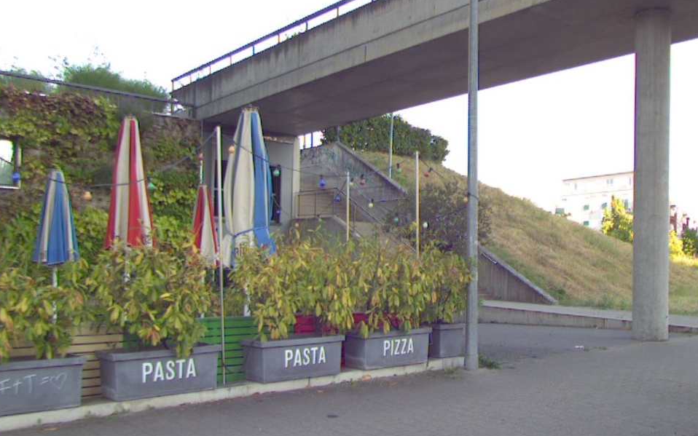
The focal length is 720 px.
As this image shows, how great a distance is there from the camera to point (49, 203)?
636 inches

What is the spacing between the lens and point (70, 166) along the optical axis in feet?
64.6

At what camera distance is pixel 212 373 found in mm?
6922

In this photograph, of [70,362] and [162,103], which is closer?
[70,362]

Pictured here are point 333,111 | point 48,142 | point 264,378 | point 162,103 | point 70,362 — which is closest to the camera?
point 70,362

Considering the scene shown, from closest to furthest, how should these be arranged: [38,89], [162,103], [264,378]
[264,378] → [38,89] → [162,103]

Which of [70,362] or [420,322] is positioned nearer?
[70,362]

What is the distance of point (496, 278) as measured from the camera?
2114 cm

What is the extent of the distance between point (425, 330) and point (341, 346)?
1022 mm

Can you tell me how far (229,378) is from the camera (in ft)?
24.5

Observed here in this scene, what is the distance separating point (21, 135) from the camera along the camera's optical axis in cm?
1911

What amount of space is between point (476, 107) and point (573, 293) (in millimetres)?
13102

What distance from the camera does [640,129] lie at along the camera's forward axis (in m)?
12.3

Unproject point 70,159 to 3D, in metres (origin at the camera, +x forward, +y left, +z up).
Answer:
(19.88, 7.35, 1.47)

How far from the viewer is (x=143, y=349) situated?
698 cm

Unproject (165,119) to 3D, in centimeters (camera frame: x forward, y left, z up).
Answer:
(2164, 529, 271)

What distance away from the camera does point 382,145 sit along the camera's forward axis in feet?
96.5

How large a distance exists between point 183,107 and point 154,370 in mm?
17740

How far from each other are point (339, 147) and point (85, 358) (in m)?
21.9

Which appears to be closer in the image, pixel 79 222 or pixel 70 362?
pixel 70 362

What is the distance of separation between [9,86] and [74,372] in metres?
14.9

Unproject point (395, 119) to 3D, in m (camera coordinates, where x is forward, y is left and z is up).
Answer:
(29.76, -1.95, 3.86)

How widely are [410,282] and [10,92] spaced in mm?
14428
